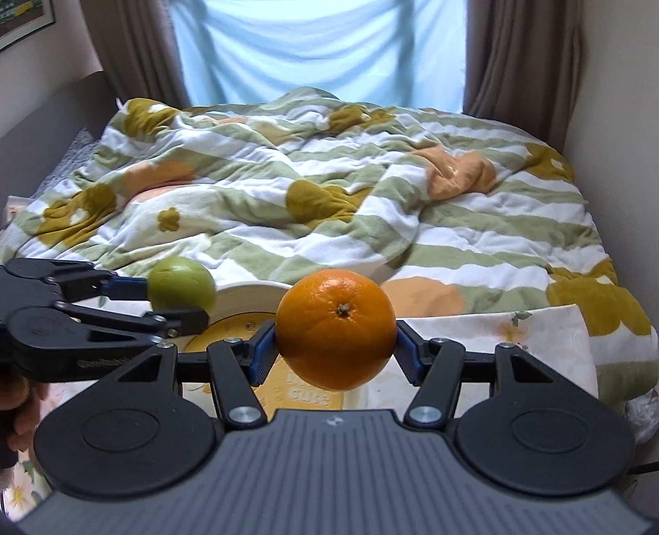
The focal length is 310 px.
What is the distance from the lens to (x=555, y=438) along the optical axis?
0.040 metres

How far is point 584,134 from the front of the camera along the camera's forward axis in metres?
0.716

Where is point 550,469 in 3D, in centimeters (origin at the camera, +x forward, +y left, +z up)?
(3.3, -3.8, -3.8)

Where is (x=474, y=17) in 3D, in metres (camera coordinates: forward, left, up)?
(0.753, -0.495, 0.835)

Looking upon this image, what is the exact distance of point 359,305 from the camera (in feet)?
0.370

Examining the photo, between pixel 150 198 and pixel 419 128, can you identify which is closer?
pixel 150 198

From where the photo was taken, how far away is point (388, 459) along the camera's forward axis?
0.146ft

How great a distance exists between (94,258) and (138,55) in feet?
3.233

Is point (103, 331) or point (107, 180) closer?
point (103, 331)

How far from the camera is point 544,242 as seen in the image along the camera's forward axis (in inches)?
21.11

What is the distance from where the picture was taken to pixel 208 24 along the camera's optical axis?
1.016 metres

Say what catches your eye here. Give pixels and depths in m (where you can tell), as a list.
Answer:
- green apple (181,284): 0.186 m
- plate (247,294): 0.273 m
- floral cloth (494,342)

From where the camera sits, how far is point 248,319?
0.274 m

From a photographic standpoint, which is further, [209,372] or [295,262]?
[295,262]

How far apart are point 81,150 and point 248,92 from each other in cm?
82.7

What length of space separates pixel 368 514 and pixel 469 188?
2.414 ft

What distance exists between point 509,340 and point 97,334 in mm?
313

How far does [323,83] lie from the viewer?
46.79 inches
